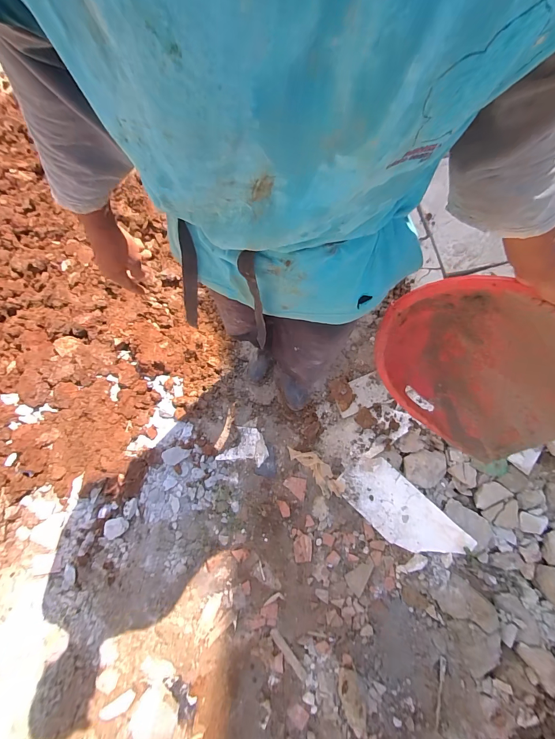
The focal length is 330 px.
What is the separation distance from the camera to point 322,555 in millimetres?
1040

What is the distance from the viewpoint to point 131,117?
20.4 centimetres

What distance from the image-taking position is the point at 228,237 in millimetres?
338

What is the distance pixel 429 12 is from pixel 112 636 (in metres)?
1.359

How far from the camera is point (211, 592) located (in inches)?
40.01

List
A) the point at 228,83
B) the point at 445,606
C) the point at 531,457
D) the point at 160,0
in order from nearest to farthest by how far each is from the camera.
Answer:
1. the point at 160,0
2. the point at 228,83
3. the point at 445,606
4. the point at 531,457

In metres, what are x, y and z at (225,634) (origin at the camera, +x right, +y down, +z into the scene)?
(-0.155, 0.789, 0.982)

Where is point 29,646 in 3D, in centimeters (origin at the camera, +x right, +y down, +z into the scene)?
(-71.4, 79.7, 95.1)

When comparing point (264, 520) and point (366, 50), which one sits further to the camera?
point (264, 520)

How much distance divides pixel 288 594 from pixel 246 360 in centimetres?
77.1

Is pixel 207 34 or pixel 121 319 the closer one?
pixel 207 34

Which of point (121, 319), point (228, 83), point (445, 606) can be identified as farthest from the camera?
point (121, 319)

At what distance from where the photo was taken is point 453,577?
972 millimetres

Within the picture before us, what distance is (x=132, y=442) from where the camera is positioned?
1155 millimetres

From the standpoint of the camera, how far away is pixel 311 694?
3.020ft

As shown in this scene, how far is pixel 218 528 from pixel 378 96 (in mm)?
1152

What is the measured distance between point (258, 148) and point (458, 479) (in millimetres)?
1161

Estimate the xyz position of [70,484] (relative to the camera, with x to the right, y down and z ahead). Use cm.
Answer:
(-70.6, 39.2, 112.6)

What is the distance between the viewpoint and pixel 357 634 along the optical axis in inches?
37.85

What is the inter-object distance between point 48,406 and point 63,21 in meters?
1.304

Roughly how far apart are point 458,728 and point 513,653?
0.770ft

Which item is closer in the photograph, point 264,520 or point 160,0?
point 160,0

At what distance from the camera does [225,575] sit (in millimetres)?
1030
